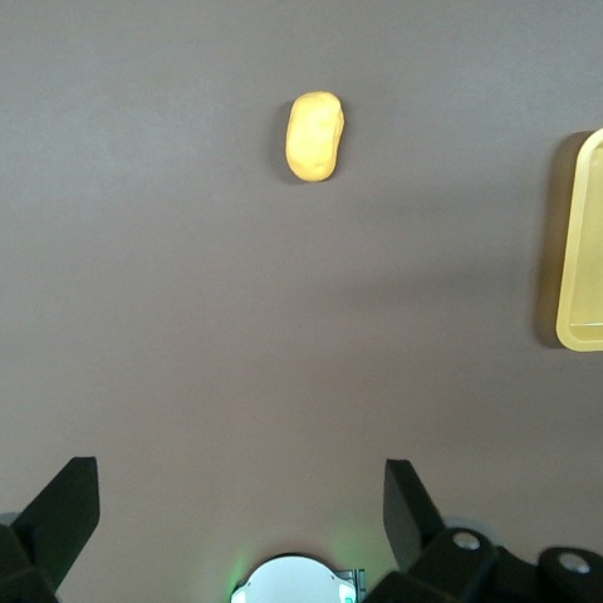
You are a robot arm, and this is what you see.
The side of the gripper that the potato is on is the right.
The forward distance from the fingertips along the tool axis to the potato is 0.360 m.
